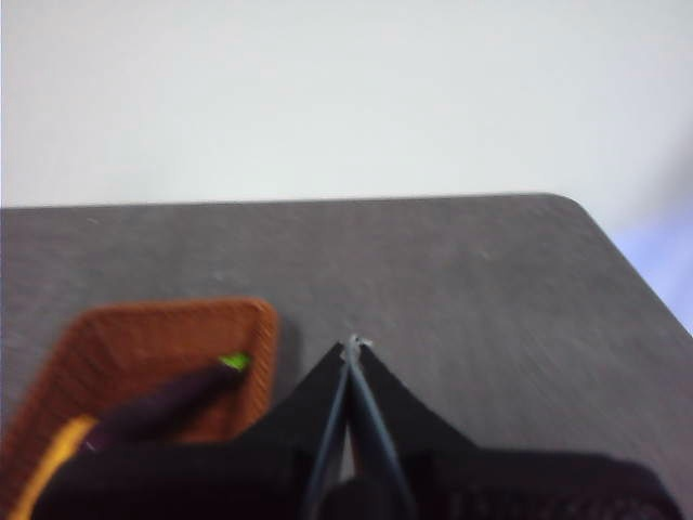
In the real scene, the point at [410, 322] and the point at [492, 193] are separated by 34 cm, point to point.
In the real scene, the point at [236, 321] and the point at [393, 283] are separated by 22 cm, point to point.
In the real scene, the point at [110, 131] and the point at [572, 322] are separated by 66 cm, point to point.
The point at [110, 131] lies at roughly 69 cm from the camera.
